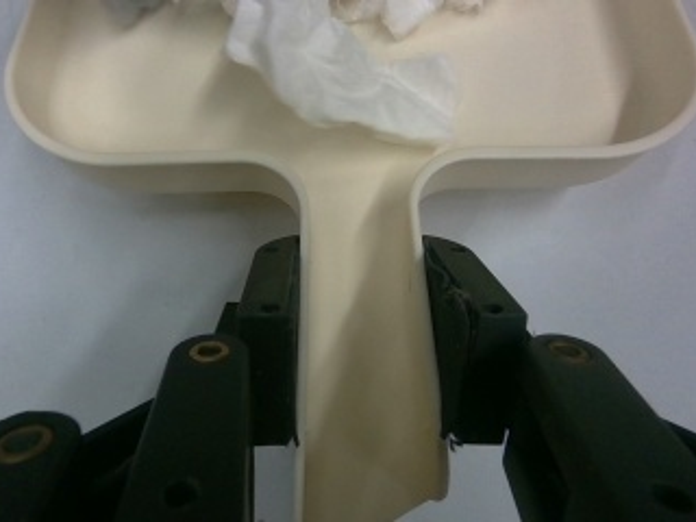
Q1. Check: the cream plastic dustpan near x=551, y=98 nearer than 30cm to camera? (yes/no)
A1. yes

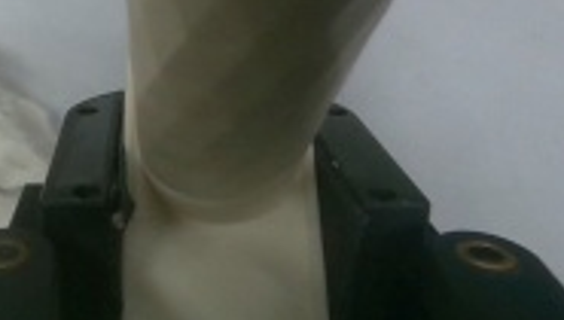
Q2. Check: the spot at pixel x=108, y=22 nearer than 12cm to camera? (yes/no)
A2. no

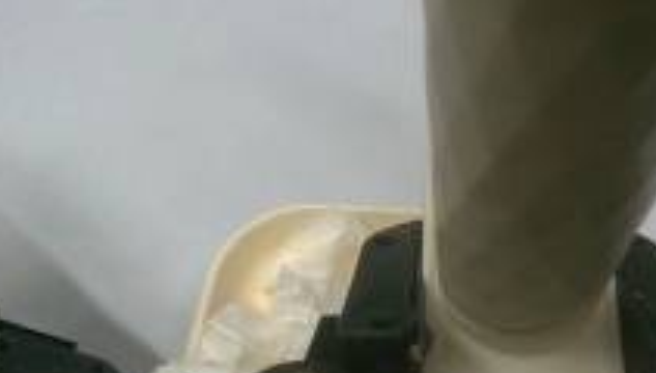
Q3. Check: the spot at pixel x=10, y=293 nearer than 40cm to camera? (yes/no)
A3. yes

